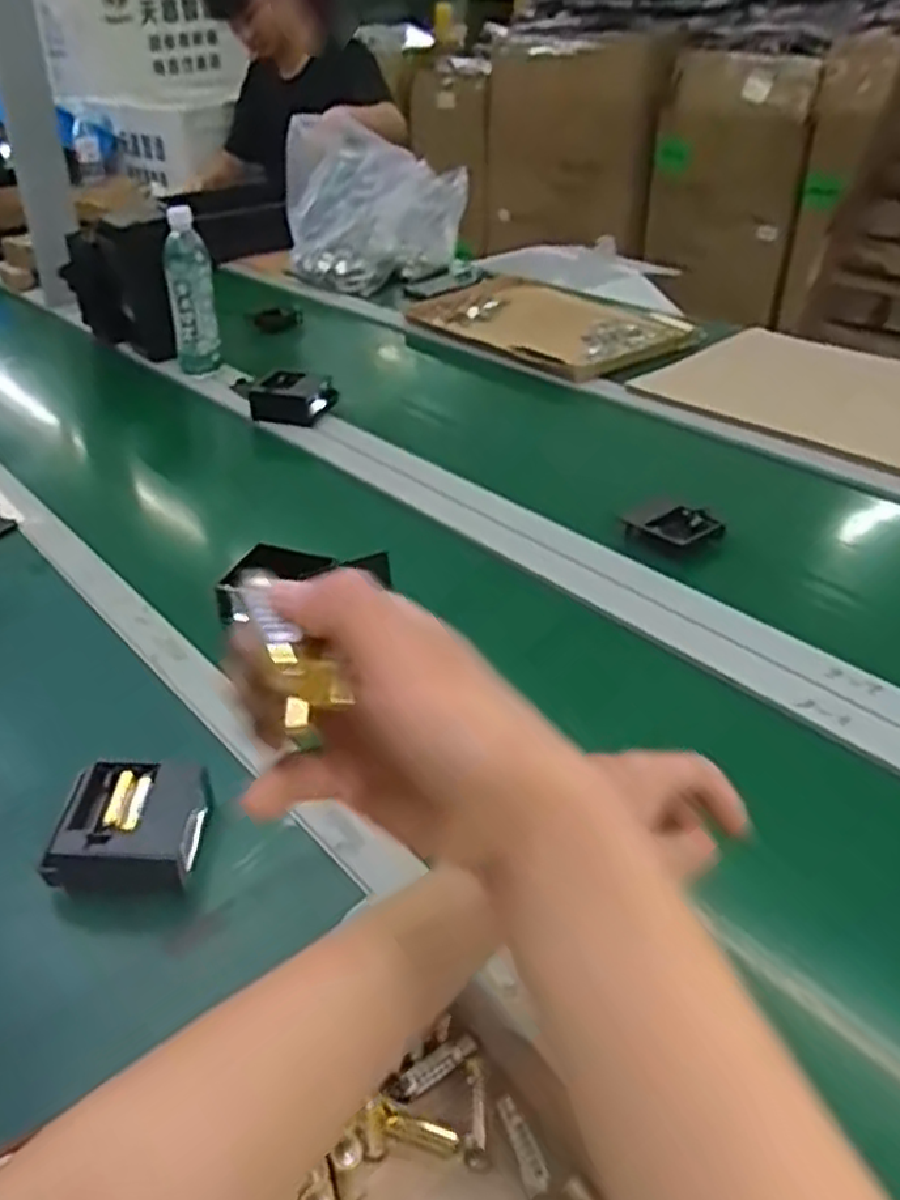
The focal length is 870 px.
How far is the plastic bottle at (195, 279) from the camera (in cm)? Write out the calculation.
Opposite edges: (179, 204), (203, 375)
Physical size: about 24.5 cm
Apparent size = sqrt((203 - 179)^2 + (375 - 204)^2) = 173 px
Distance from the camera = focal length * physical size / apparent size = 870 * 24.5 / 173 = 123.2 cm
